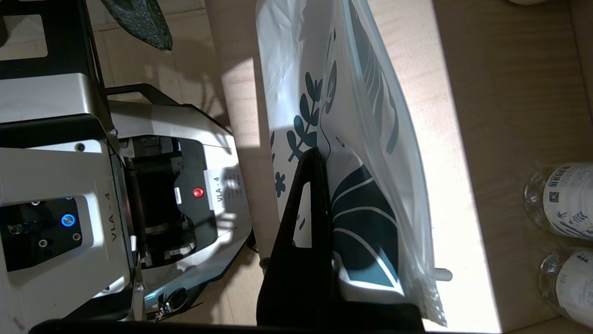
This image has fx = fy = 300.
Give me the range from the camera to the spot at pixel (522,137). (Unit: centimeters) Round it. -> 30 cm
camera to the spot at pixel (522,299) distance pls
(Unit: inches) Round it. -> 12 in
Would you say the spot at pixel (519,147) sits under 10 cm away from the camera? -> Nope
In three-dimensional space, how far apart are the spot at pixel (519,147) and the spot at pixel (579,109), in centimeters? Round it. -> 8 cm
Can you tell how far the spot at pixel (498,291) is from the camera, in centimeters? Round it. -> 29 cm
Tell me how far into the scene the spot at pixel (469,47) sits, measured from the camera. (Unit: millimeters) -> 293 mm
